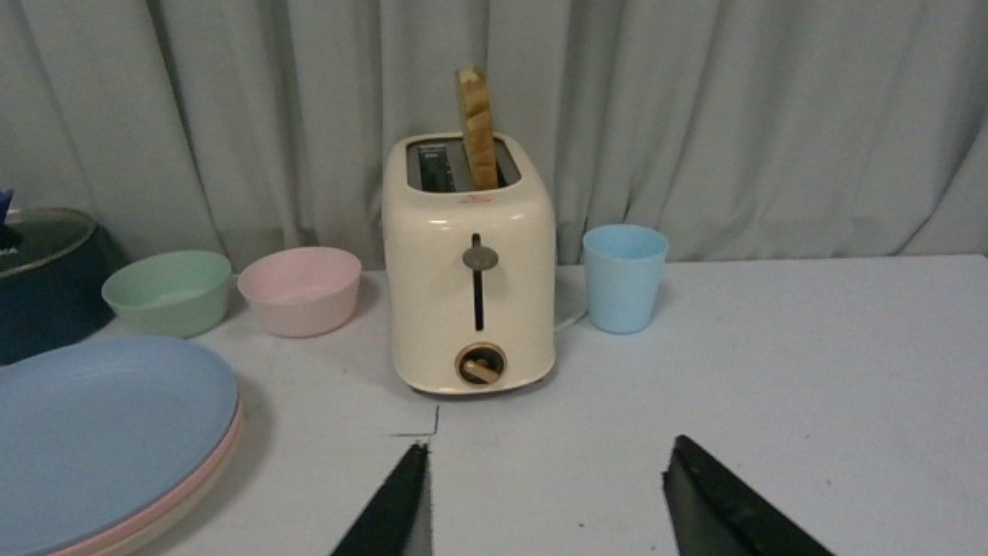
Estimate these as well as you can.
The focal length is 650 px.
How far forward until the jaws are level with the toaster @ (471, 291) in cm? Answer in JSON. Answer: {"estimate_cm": 33.6}
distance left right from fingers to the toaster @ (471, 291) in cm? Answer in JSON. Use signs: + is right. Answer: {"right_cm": -0.6}
